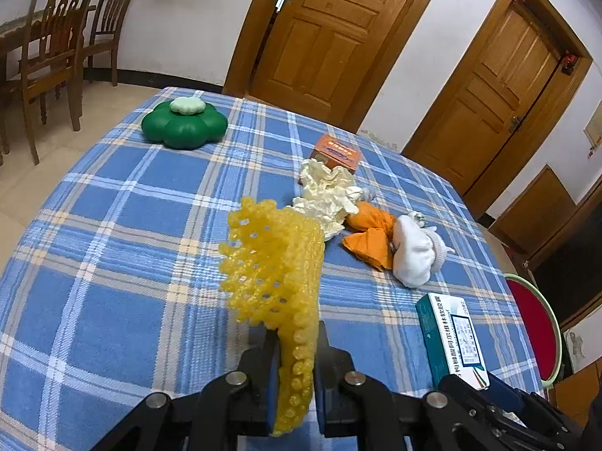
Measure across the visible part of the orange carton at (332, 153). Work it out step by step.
Physical size ≈ 4.5 cm
Edges: (315, 144), (358, 166)
Apparent size = √((358 - 315)² + (166 - 144)²) = 48 px
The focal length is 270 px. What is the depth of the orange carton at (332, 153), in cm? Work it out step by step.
Depth = focal length × physical size / apparent size = 270 × 4.5 / 48 = 25.3 cm
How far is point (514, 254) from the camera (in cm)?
199.5
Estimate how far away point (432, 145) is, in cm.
179.9
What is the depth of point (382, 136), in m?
1.65
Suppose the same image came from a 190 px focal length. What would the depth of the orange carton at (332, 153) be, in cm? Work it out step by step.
Depth = focal length × physical size / apparent size = 190 × 4.5 / 48 = 17.8 cm
